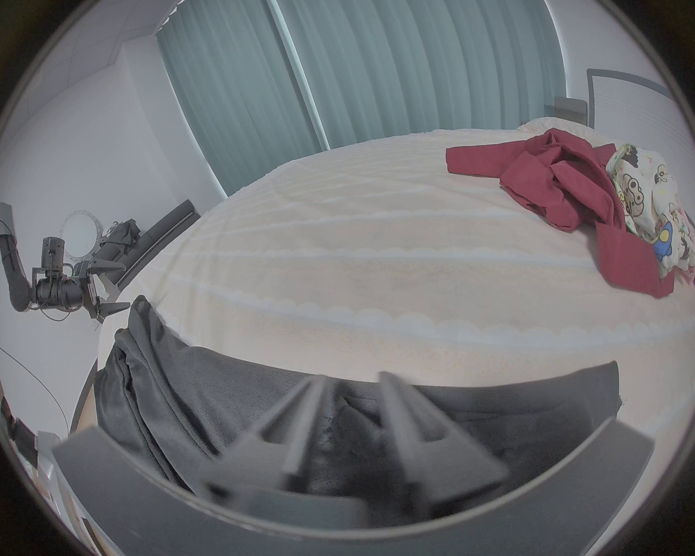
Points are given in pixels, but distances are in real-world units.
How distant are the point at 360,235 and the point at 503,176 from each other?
9.22 inches

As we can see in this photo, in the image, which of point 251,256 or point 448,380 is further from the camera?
point 251,256

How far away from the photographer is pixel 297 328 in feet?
0.476

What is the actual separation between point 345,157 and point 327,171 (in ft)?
0.579

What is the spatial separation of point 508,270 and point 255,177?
221.9 cm

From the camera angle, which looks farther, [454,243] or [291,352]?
[454,243]

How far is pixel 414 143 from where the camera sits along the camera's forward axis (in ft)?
1.804

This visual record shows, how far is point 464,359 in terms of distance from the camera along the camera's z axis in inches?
3.66

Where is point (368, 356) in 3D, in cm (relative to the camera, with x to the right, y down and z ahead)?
(1.4, 4.9, 11.3)

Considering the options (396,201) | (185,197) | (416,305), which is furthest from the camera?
(185,197)

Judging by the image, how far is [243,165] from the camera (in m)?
1.658

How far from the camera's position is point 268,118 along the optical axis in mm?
1235

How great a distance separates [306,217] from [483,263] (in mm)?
259

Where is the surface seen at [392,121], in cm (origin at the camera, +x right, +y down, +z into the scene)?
(31.1, -107.6, 104.1)

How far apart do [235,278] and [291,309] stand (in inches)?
4.87

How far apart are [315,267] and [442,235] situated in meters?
0.134

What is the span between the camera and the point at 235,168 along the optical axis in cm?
169.7

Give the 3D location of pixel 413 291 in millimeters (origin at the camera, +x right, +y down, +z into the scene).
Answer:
(51, 11, 138)

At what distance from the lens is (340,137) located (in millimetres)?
1231

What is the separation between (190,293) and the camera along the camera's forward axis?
0.247 m

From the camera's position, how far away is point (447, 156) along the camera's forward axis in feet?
0.878

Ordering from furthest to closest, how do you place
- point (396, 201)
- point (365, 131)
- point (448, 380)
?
point (365, 131)
point (396, 201)
point (448, 380)

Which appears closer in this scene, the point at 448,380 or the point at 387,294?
the point at 448,380
